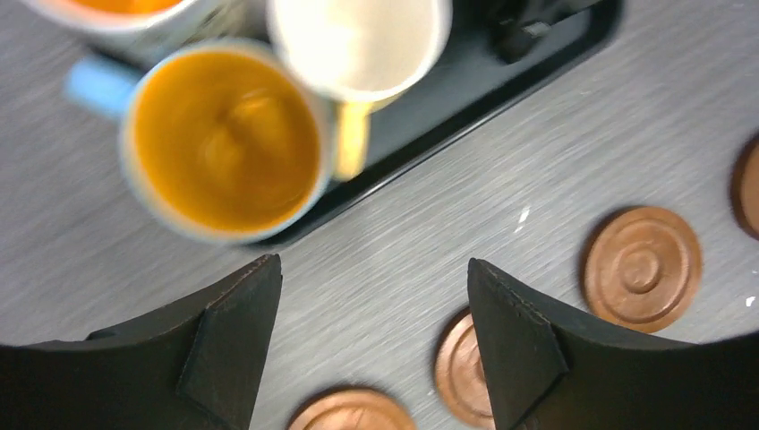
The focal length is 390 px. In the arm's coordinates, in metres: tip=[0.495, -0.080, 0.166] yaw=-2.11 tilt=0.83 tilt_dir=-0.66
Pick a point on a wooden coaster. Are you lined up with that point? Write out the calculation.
Wooden coaster: pixel (643, 255)
Spot straight below the gripper: (349, 231)
Offset right in the picture ≈ 0.249 m
Offset up in the picture ≈ -0.023 m
Picture right, in the arm's axes = (cos(yaw), sin(yaw)) = (cos(-2.11), sin(-2.11)) = (-0.513, -0.858)
Picture up, in the arm's axes = (-sin(yaw), cos(yaw)) = (0.858, -0.513)
Move = offset right · picture right + offset up · picture up = 0.249 · (-0.513, -0.858) + (-0.023) · (0.858, -0.513) = (-0.147, -0.202) m
Target = tip + move = (0.495, -0.080) + (-0.147, -0.202) = (0.348, -0.282) m
Distance to move = √((-0.147)² + (-0.202)²) = 0.250 m
Lined up (within 0.02 m)? 0.250 ≥ 0.02, so no
